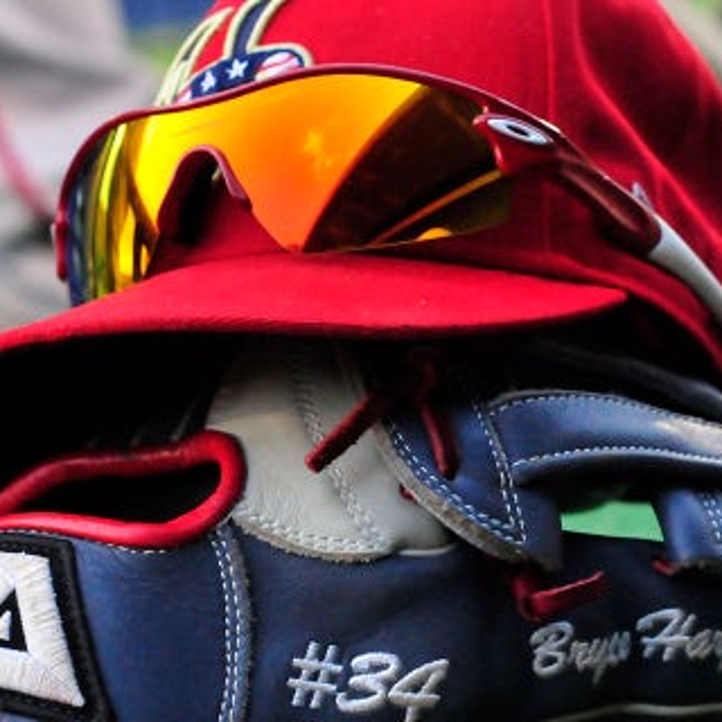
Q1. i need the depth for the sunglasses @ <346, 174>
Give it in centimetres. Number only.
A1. 92.6

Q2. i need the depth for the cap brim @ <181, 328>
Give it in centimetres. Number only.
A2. 89.1

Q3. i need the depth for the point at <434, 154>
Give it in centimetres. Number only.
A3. 92.5

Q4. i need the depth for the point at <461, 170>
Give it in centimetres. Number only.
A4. 92.7

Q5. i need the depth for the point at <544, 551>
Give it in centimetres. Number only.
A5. 89.7

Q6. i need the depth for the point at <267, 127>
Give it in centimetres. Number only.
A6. 93.0

